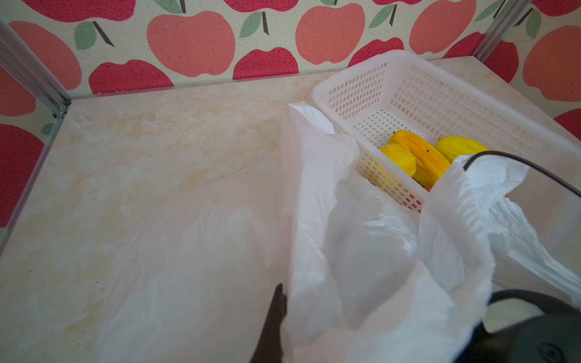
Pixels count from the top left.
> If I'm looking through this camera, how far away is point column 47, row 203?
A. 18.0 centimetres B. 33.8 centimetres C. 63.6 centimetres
B
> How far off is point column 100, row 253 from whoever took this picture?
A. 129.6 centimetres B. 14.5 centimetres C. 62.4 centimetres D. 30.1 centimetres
D
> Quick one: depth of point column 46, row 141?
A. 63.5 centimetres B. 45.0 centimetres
B
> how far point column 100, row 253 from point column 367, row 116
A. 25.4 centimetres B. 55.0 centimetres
B
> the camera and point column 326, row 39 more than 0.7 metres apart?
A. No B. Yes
A
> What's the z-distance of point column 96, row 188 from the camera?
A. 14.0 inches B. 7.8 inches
A
